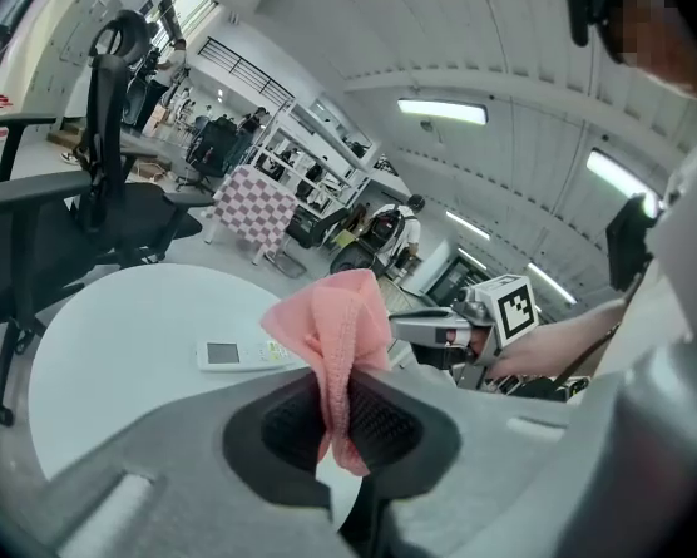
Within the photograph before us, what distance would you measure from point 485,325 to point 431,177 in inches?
190.33

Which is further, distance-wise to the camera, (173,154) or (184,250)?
(173,154)

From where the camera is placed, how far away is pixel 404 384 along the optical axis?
77 millimetres

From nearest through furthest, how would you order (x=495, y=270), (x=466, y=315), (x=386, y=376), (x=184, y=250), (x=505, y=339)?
(x=386, y=376), (x=505, y=339), (x=466, y=315), (x=184, y=250), (x=495, y=270)

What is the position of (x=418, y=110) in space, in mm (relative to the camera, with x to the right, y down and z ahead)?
(911, -2100, 1839)

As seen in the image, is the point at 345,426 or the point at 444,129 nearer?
the point at 345,426

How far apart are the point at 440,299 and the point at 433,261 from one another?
1.020 m

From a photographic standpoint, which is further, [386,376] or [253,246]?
[253,246]

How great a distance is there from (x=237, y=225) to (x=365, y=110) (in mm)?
3512

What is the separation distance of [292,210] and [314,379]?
5.896ft

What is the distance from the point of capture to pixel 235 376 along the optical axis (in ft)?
0.761

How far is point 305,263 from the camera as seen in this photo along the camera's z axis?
2806 millimetres

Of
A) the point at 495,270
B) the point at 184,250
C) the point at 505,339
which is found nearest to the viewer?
the point at 505,339

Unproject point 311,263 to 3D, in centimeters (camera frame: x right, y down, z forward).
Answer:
(-59.2, -24.2, 298.2)

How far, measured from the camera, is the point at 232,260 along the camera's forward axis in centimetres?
161.6

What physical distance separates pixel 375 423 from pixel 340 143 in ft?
12.534

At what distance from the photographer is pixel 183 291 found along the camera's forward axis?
0.269m

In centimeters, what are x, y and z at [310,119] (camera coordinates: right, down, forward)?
(-58.5, -259.9, 248.1)

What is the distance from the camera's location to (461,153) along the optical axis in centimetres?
259.3

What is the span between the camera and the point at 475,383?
0.720 ft

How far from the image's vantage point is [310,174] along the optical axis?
331.8 centimetres

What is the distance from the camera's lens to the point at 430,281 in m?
5.076

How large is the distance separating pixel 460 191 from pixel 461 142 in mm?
1506
